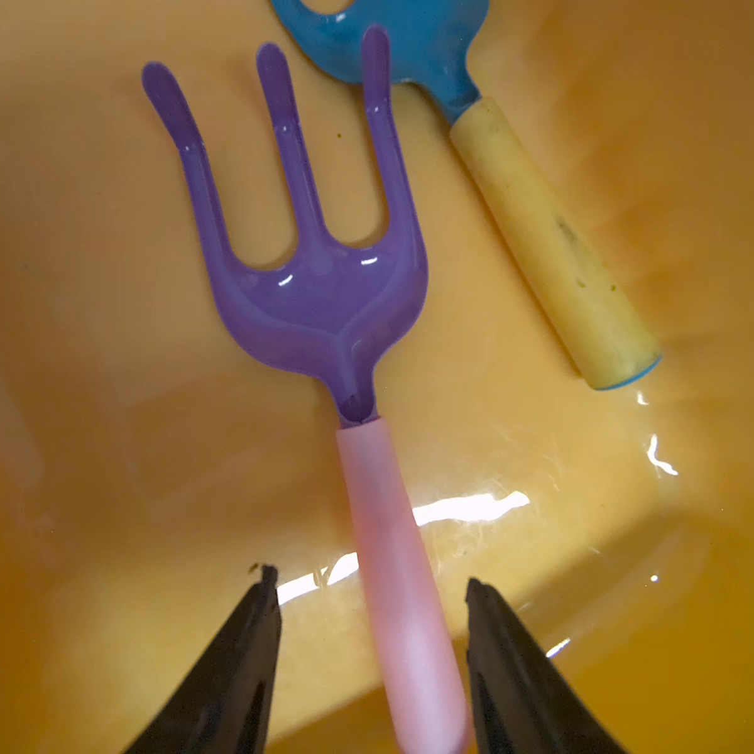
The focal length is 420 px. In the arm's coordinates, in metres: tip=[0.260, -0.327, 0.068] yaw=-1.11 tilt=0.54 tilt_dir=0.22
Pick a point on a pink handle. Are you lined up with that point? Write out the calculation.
Pink handle: pixel (411, 634)
Where the gripper would land: (349, 544)
Gap right in the image ≈ 0.018 m
Gap up in the image ≈ -0.023 m
Image right, in the arm's axes = (cos(yaw), sin(yaw)) = (cos(-1.11), sin(-1.11)) = (0.445, -0.896)
Image up, in the arm's axes = (-sin(yaw), cos(yaw)) = (0.896, 0.445)
Move = gap right * image right + gap up * image up = 0.018 * (0.445, -0.896) + (-0.023) * (0.896, 0.445) = (-0.013, -0.026) m
Target = tip + move = (0.260, -0.327) + (-0.013, -0.026) = (0.247, -0.353) m
Distance to move = sqrt((-0.013)^2 + (-0.026)^2) = 0.029 m
Lined up (within 0.02 m)? 0.029 >= 0.02, so no
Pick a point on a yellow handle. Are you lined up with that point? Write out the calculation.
Yellow handle: pixel (607, 338)
Where the gripper would land: (349, 544)
Gap right in the image ≈ 0.086 m
Gap up in the image ≈ 0.062 m
Image right, in the arm's axes = (cos(yaw), sin(yaw)) = (cos(-1.11), sin(-1.11)) = (0.445, -0.896)
Image up, in the arm's axes = (-sin(yaw), cos(yaw)) = (0.896, 0.445)
Move = gap right * image right + gap up * image up = 0.086 * (0.445, -0.896) + 0.062 * (0.896, 0.445) = (0.094, -0.049) m
Target = tip + move = (0.260, -0.327) + (0.094, -0.049) = (0.354, -0.376) m
Distance to move = sqrt(0.094^2 + (-0.049)^2) = 0.106 m
Lined up (within 0.02 m)? 0.106 >= 0.02, so no
